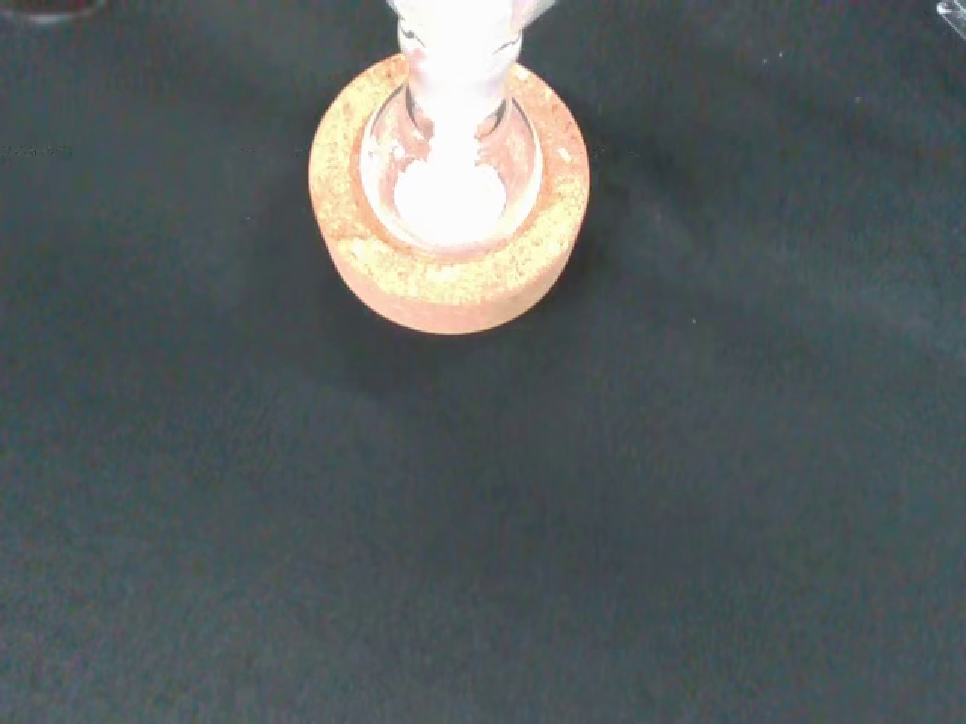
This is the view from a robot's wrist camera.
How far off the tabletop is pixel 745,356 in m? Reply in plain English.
Measured up from the tabletop, pixel 745,356 is at 0.000 m.
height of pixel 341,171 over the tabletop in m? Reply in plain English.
Measured up from the tabletop, pixel 341,171 is at 0.029 m.
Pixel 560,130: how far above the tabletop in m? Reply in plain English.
Measured up from the tabletop, pixel 560,130 is at 0.028 m.
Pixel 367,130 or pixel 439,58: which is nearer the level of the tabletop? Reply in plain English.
The one that's lower is pixel 367,130.
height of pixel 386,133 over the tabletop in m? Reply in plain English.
Measured up from the tabletop, pixel 386,133 is at 0.038 m.
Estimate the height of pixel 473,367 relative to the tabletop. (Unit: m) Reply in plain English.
Pixel 473,367 is 0.000 m above the tabletop.
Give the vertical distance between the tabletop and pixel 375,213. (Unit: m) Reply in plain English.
Pixel 375,213 is 0.030 m above the tabletop.
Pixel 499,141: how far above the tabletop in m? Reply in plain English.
Relative to the tabletop, the height of pixel 499,141 is 0.048 m.
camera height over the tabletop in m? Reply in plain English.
The camera is 0.269 m above the tabletop.
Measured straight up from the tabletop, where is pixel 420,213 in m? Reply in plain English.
Measured up from the tabletop, pixel 420,213 is at 0.033 m.
